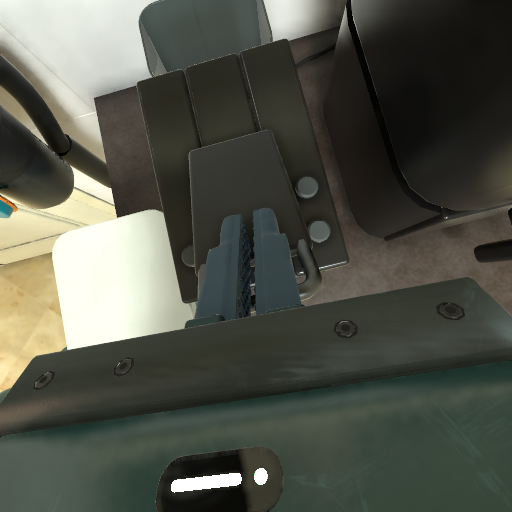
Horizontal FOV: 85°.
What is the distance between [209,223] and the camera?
172 millimetres

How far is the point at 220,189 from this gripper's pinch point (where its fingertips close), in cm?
5.0

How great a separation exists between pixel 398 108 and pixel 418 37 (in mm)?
54

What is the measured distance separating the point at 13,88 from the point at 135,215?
0.985 ft

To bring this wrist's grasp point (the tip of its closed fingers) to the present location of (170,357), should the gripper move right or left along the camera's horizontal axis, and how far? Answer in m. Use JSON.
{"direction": "left", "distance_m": 0.017}

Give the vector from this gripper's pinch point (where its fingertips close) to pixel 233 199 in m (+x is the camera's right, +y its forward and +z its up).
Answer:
(-0.012, 0.028, 0.021)

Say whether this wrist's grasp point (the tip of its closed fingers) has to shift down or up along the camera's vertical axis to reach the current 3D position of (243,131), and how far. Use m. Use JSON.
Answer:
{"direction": "up", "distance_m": 0.085}

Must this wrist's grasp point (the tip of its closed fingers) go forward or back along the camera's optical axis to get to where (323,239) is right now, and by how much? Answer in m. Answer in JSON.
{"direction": "forward", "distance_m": 0.056}

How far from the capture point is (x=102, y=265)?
1.023ft

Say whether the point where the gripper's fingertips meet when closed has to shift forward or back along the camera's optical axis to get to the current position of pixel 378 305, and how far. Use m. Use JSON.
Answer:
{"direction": "back", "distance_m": 0.091}

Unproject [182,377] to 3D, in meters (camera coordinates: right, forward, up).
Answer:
(-0.015, 0.058, -0.025)

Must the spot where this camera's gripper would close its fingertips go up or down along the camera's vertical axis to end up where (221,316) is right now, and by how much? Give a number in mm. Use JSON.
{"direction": "down", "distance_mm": 33}

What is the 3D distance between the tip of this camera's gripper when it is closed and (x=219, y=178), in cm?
6.1

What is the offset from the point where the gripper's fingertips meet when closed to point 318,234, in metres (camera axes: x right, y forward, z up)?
(0.049, 0.056, 0.001)

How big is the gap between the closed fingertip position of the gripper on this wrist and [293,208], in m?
0.031

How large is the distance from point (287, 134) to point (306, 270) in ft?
0.440

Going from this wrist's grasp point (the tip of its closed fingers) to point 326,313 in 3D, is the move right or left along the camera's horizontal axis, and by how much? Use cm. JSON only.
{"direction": "right", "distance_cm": 1.8}

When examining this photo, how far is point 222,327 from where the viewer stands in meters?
0.067

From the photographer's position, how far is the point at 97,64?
0.461 meters

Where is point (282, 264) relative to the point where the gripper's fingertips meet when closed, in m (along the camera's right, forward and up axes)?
(0.012, -0.050, -0.018)
